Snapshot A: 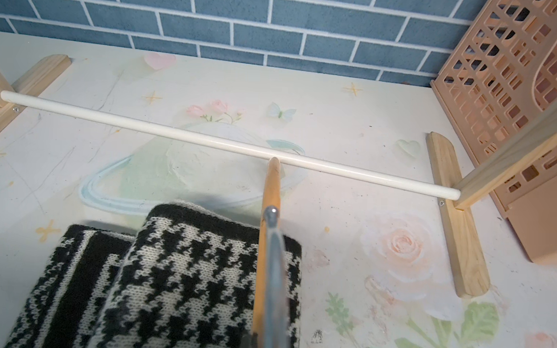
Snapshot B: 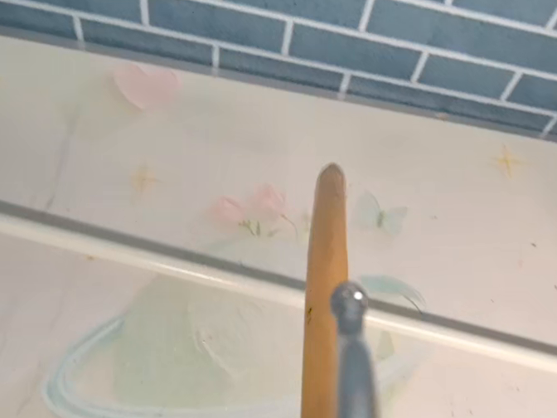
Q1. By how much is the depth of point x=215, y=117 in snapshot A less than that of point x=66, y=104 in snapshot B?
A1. 0.122 metres

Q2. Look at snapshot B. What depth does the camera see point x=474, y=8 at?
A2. 0.471 metres

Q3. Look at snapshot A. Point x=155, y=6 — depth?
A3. 0.416 metres

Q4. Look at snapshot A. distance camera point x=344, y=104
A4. 0.422 metres

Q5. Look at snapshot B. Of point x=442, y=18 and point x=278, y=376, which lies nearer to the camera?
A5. Point x=278, y=376

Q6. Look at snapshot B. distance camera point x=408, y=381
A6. 0.394 metres

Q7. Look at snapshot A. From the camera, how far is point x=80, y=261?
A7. 0.192 metres

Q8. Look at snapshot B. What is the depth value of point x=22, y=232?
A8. 0.412 metres

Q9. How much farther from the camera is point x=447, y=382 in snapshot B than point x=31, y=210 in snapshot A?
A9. 0.165 metres

